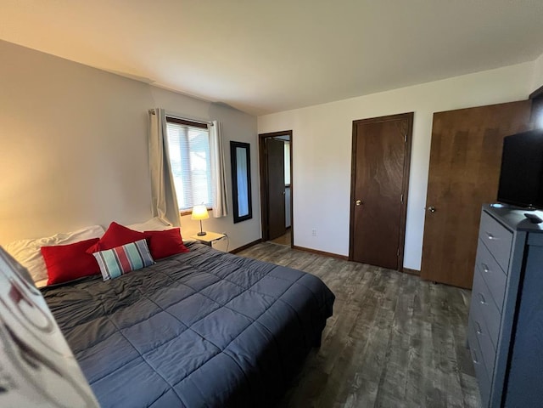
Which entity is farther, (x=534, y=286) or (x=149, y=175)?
(x=149, y=175)

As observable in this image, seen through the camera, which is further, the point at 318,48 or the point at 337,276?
the point at 337,276

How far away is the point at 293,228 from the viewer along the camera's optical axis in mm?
4066

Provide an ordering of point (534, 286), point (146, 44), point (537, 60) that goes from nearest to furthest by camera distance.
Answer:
point (534, 286) → point (146, 44) → point (537, 60)

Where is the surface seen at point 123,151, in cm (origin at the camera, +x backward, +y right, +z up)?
(-246, -158, 56)

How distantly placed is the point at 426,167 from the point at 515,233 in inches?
77.7

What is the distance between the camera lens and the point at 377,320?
2.12 meters

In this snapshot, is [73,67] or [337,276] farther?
[337,276]

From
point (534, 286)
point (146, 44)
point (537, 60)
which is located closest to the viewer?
point (534, 286)

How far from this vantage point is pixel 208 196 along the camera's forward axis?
348 cm

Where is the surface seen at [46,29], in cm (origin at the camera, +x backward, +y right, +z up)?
(-161, -157, 122)

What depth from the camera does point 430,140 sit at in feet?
8.86

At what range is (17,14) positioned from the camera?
4.79ft

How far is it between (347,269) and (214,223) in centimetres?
204

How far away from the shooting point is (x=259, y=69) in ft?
7.43

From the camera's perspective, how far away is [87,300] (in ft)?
4.97

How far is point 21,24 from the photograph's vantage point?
61.1 inches

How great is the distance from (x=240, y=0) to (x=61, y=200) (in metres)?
2.20

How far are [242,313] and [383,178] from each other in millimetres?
2589

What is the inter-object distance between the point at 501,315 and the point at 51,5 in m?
3.01

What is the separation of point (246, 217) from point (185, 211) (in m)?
1.20

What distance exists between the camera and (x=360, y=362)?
1672mm

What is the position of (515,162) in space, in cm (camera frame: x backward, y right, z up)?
(-156, 165, 28)
